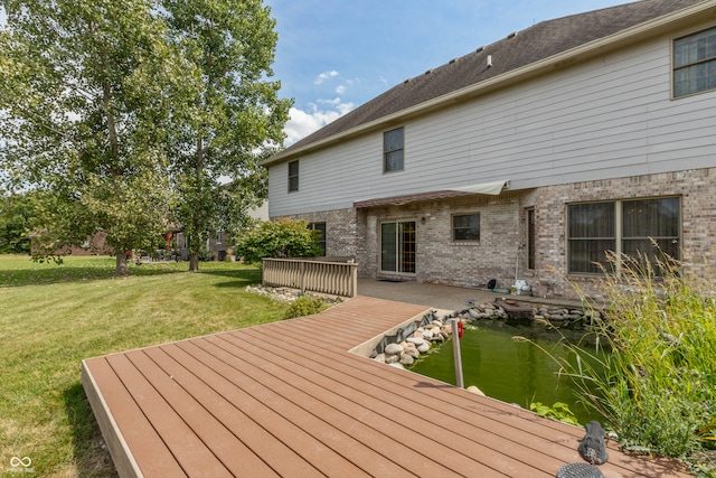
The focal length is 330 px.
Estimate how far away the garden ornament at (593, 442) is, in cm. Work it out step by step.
Opposite edges: (591, 420), (596, 464)
Physical size ≈ 27.3 cm
Apparent size = √((596 − 591)² + (464 − 420)²) = 44 px
Distance = focal length × physical size / apparent size = 330 × 27.3 / 44 = 204.8 cm
